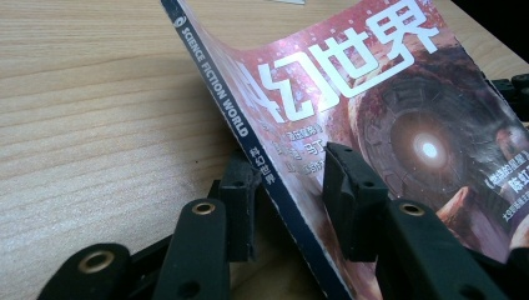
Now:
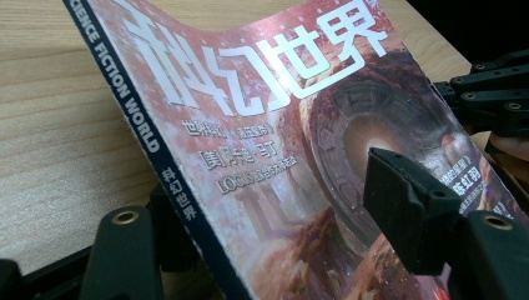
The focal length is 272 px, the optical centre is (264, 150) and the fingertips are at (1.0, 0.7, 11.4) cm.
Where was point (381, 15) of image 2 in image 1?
[432, 11]
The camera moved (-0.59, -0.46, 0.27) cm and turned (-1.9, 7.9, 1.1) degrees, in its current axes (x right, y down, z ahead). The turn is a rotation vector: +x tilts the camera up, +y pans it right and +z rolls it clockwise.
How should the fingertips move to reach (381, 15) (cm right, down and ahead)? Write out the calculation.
In image 1: (432, 11)
Lens distortion: small
Without the rotation = (432, 11) rotated by (1.9, -7.9, -1.1) degrees = (384, 7)
Disparity in y = 7 − 15 = -8 px, too small to triangulate
Estimated depth ≈ 17.4 cm
Right of the camera = (x − centre x) × depth ÷ focal length = (381 − 264) × 17.4 ÷ 272 = 7.5 cm
Down from the camera = (y − centre y) × depth ÷ focal length = (15 − 150) × 17.4 ÷ 272 = -8.6 cm
From the fingertips = (right, down, depth) − fingertips = (7.5, -8.6, 17.4) − (1.0, 0.7, 11.4) = (6.5, -9.3, 6.0) cm
Between the fingers? no
